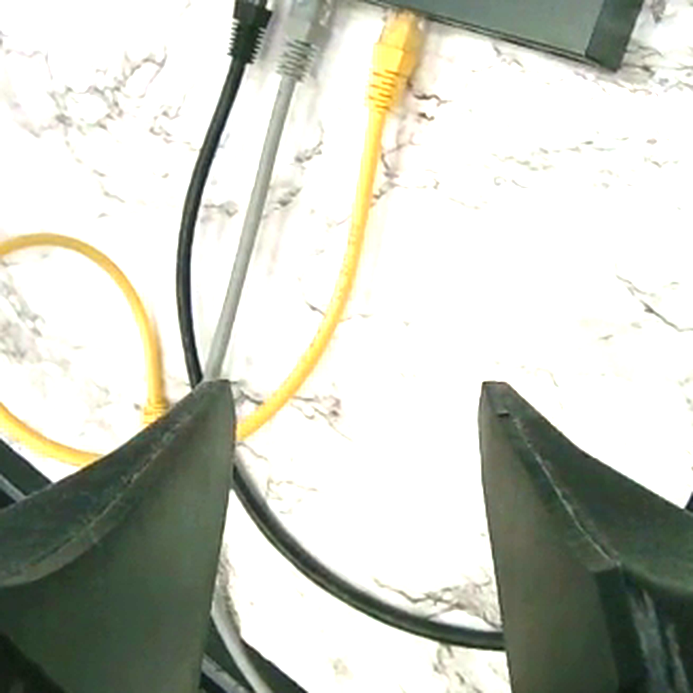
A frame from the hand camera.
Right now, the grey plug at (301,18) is 195 millimetres from the gripper tips.
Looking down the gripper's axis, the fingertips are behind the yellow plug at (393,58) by 156 millimetres.
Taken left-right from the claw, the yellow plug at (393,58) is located 9 millimetres to the right.
